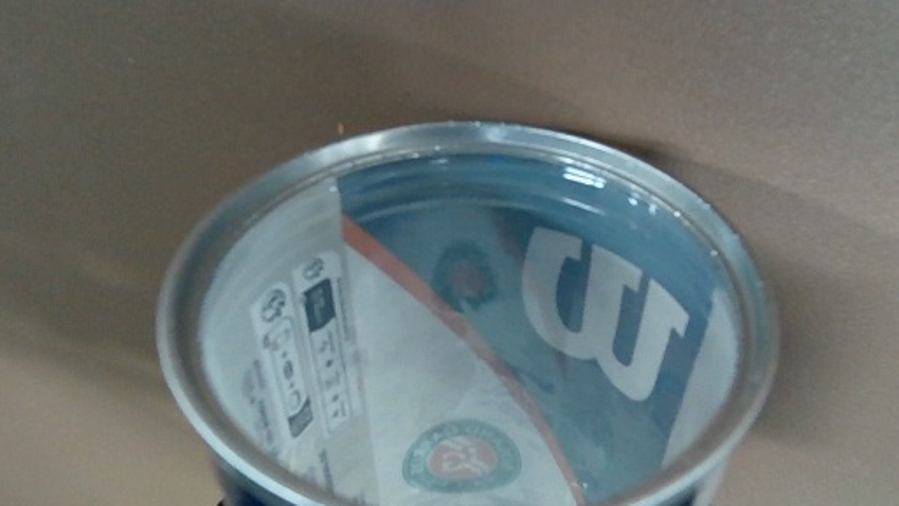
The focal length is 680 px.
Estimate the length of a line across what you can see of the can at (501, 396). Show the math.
Physical size ≈ 9.6 cm
Edges: (174, 396), (766, 396)
Apparent size = 766 - 174 = 592 px
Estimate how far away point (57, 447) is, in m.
0.195
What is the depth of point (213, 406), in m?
0.099
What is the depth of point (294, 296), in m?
0.122
